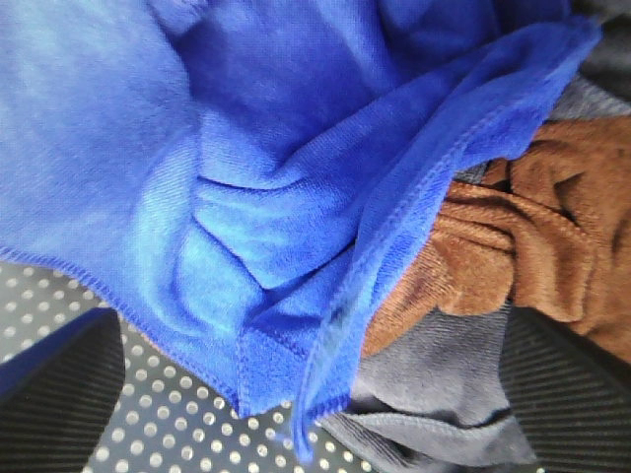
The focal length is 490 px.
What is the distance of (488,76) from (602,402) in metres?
0.11

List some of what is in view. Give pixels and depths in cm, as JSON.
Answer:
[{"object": "brown cloth", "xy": [532, 246], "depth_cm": 18.7}, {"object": "towel", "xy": [257, 167], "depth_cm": 18.4}, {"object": "grey cloth", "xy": [423, 393], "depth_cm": 21.7}]

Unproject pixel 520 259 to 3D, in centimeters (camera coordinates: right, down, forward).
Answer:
(8.2, 1.8, 19.3)

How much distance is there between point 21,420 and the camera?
8.1 centimetres

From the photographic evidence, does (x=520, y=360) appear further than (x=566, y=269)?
No

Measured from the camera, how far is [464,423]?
0.22 meters

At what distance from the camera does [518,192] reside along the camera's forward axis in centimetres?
19.9

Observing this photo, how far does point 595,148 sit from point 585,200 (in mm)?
21

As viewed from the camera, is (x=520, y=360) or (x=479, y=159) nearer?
(x=520, y=360)

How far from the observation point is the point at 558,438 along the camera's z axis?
0.10 m

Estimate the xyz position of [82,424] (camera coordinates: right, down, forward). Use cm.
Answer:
(-4.7, 4.3, 10.1)

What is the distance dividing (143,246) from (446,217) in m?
0.12

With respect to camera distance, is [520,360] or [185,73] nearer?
[520,360]

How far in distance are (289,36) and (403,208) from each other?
77 mm

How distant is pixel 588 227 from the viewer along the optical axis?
193 mm

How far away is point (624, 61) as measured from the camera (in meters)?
0.17

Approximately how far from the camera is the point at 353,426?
0.794 ft

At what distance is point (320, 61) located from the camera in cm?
17.8
